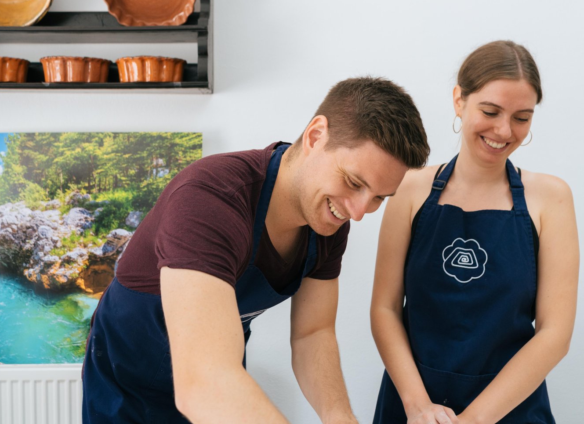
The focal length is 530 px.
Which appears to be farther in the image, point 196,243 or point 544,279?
point 544,279

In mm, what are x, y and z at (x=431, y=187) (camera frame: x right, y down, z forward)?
(367, -65, 1384)

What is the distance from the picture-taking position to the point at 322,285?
1.25m

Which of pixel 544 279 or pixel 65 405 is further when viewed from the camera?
pixel 65 405

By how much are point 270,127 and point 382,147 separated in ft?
3.78

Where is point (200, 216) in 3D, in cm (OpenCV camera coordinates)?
(-14, 1, 81)

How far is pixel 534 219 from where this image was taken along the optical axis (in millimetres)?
1294

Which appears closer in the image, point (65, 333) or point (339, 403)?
point (339, 403)

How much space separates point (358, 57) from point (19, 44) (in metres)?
1.24

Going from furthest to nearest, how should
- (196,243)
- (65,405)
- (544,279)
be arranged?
(65,405), (544,279), (196,243)

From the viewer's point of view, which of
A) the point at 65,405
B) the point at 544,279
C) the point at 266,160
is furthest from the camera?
the point at 65,405

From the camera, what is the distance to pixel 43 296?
1952 mm

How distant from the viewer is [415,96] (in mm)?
2011

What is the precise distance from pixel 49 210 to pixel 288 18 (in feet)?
3.72

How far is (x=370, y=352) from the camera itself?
2.07 meters

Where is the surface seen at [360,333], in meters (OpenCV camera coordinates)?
(0.27, 0.48, 2.06)

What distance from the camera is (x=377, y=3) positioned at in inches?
78.2

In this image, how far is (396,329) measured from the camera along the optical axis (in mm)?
1341

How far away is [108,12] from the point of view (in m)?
1.83

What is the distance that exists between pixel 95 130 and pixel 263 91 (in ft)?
2.11

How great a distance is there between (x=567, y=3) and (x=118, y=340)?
1970 mm

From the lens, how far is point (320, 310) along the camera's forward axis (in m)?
1.27

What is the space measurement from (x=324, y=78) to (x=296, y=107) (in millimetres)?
152
